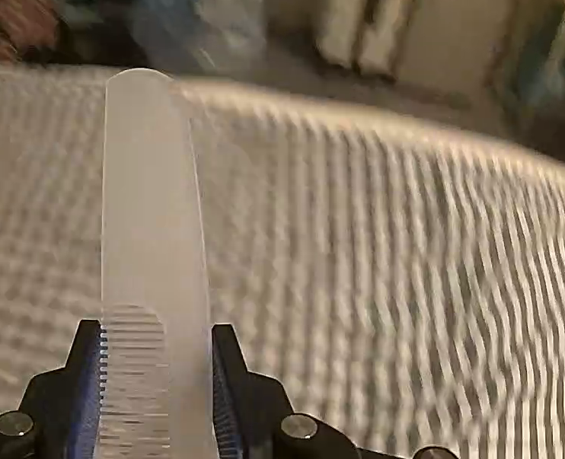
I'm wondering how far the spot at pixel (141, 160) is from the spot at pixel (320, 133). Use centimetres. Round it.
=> 36 centimetres.
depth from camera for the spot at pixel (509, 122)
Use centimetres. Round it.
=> 178 centimetres.
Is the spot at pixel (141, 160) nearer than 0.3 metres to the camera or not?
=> Yes.
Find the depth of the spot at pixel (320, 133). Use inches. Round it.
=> 18 inches.
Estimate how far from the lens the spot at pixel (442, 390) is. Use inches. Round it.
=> 13 inches.
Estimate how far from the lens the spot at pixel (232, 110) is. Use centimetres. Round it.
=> 47 centimetres.
